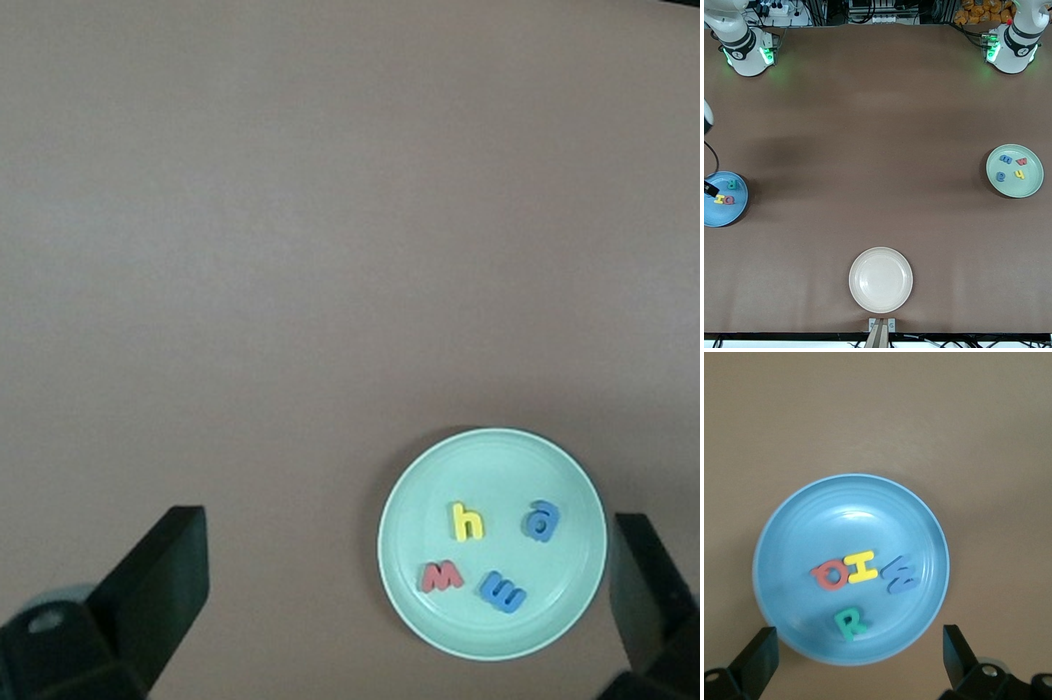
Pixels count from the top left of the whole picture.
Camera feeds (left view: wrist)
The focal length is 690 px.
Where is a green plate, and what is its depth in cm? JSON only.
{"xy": [493, 466], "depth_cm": 61.5}
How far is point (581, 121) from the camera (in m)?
0.645
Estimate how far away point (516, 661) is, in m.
0.613
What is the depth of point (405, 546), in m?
0.602
